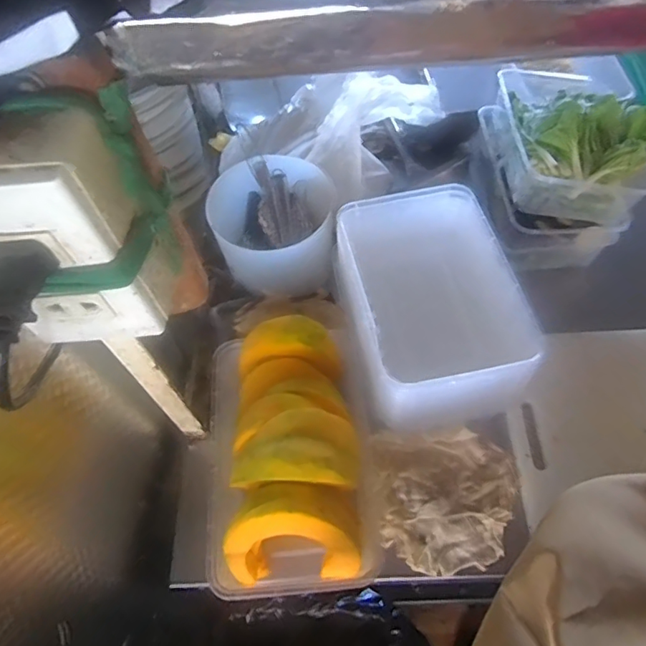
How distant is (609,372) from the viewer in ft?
1.980

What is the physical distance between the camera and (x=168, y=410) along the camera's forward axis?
1.778ft

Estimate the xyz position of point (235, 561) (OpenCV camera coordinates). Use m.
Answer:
(-0.080, 0.216, 0.476)

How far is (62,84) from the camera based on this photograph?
0.202m

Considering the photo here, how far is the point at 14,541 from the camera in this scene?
0.446m

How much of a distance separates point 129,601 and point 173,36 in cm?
54.5

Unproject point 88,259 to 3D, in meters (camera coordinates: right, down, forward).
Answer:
(-0.100, -0.027, 0.224)

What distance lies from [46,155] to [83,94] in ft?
0.097

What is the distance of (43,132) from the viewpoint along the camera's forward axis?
0.196m

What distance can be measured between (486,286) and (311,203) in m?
0.243

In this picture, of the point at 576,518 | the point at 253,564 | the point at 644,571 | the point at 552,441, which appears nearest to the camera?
the point at 644,571

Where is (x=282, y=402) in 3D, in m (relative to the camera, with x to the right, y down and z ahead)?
(-0.039, 0.077, 0.503)

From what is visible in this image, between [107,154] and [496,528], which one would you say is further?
[496,528]

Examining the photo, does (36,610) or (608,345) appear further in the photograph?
(608,345)

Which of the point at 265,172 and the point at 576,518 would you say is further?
the point at 265,172

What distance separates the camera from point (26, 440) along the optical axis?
0.500 m

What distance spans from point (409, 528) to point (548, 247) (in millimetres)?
377

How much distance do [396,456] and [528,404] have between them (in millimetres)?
163

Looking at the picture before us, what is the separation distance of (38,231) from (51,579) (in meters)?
0.383

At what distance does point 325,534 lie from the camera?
0.457m

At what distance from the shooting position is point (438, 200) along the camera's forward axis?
23.02 inches

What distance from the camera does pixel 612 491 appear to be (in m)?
0.296

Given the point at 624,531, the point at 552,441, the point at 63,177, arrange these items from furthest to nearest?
1. the point at 552,441
2. the point at 624,531
3. the point at 63,177
